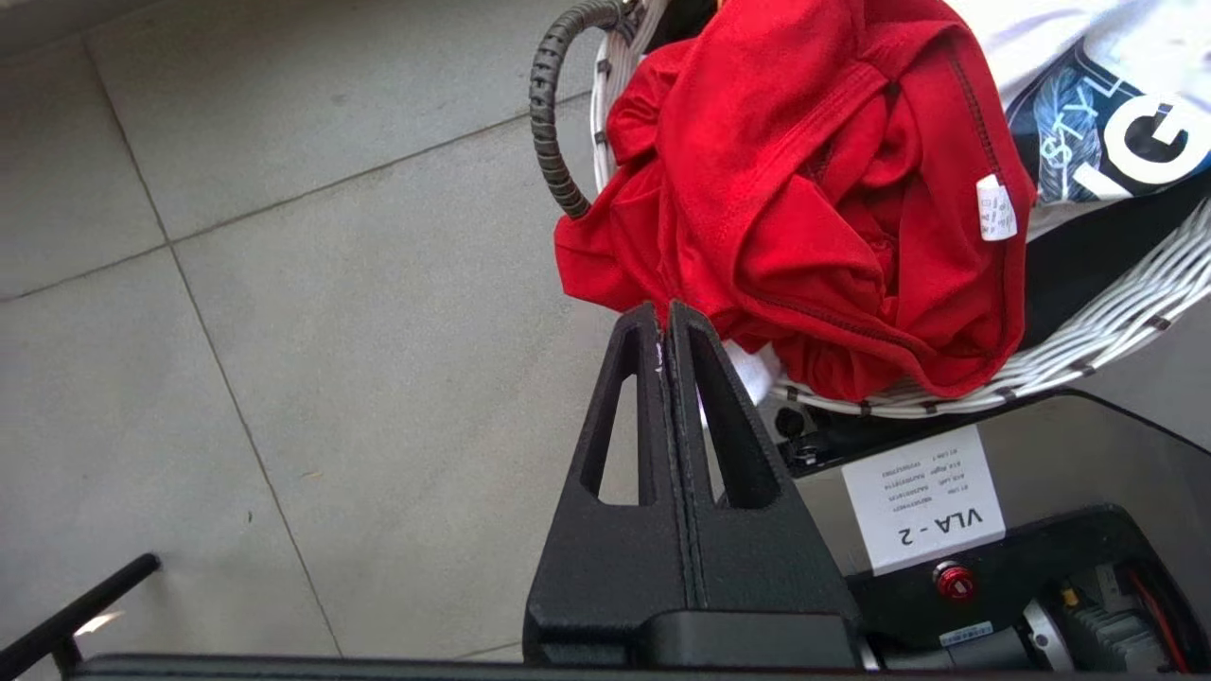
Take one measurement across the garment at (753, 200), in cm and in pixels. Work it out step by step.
Physical size ≈ 20.3 cm
Opposite edges: (595, 200), (1033, 200)
Size in the image = 1033 - 595 = 438 px
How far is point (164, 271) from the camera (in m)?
0.694
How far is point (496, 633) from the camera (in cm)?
76.6
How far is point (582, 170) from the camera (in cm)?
67.9
